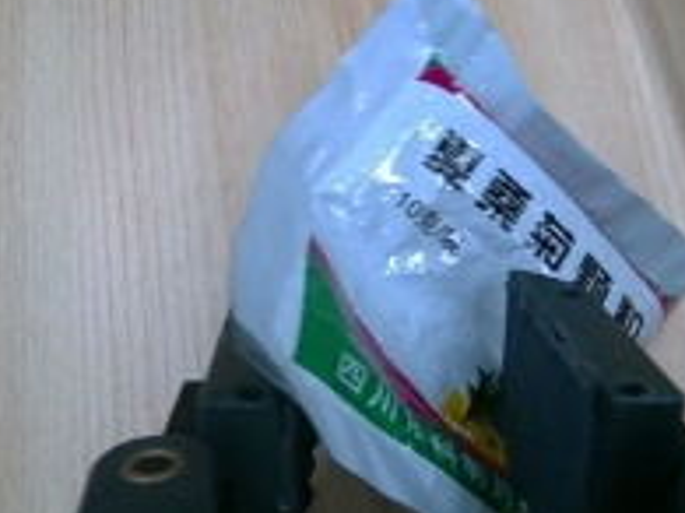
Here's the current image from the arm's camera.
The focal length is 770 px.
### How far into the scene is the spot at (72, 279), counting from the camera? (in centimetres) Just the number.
13.0

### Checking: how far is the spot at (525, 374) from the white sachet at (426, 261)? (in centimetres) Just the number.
1.6

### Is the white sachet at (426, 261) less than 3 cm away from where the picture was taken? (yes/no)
No

